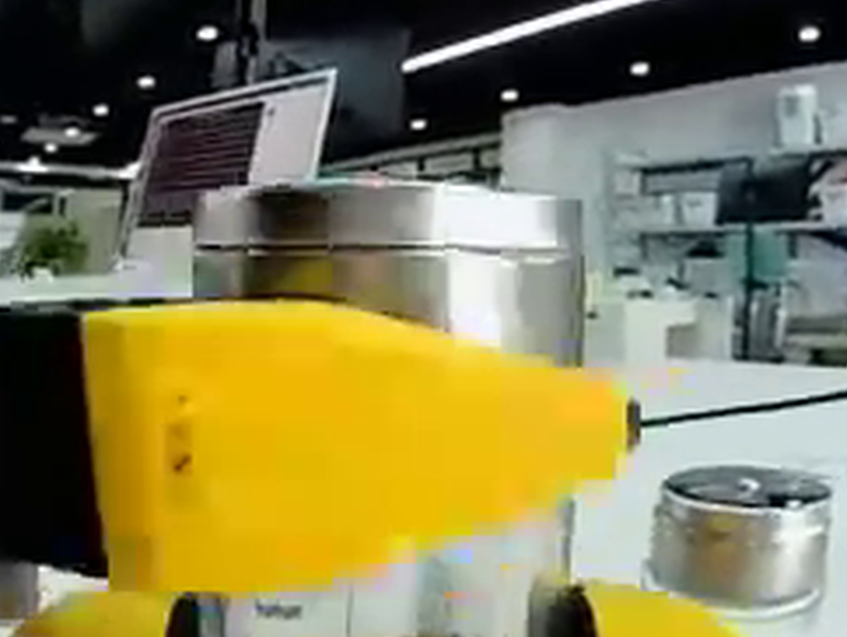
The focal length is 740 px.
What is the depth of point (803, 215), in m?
3.286
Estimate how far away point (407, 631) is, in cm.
7.8
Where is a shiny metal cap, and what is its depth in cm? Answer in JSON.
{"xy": [323, 211], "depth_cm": 8.2}
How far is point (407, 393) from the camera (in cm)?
5.7
